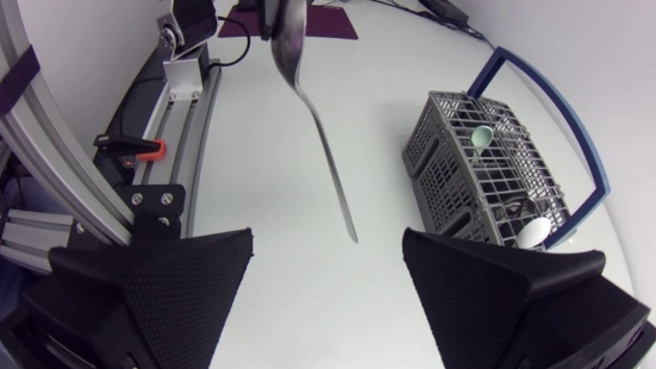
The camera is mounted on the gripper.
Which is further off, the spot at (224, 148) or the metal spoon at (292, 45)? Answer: the spot at (224, 148)
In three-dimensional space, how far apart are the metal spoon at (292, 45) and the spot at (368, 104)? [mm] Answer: 399 millimetres
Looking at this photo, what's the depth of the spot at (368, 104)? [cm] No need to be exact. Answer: 46 centimetres
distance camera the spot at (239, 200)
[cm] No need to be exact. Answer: 32 centimetres
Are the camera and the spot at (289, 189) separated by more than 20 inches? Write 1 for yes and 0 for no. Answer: 0
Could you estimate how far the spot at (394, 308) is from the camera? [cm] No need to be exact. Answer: 27 centimetres
